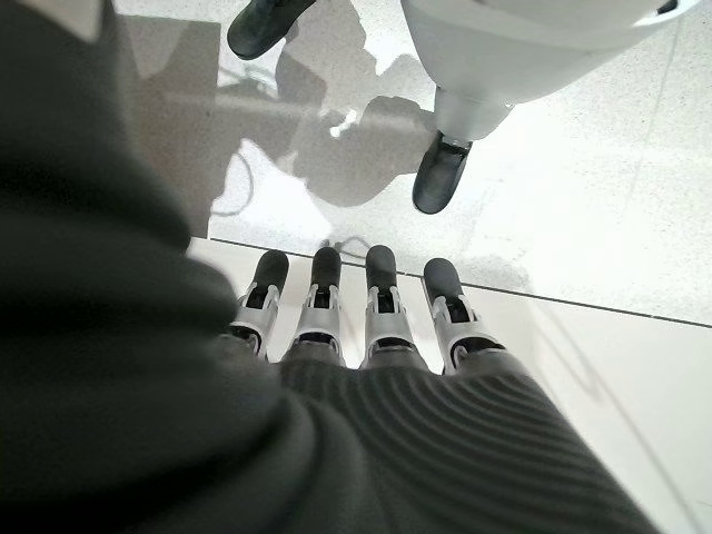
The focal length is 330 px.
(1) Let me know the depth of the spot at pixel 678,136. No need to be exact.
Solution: approximately 0.45 meters
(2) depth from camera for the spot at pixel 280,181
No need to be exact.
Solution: approximately 0.57 meters
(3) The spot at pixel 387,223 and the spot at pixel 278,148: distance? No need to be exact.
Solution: approximately 0.22 meters
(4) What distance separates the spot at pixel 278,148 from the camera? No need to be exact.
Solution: approximately 0.56 meters
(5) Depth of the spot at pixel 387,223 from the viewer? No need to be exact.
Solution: approximately 0.55 meters
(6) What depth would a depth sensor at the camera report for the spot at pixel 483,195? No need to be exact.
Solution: approximately 0.52 meters
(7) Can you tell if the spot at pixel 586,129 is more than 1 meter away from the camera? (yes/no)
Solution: no
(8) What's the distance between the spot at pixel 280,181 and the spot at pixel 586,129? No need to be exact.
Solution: approximately 0.47 meters
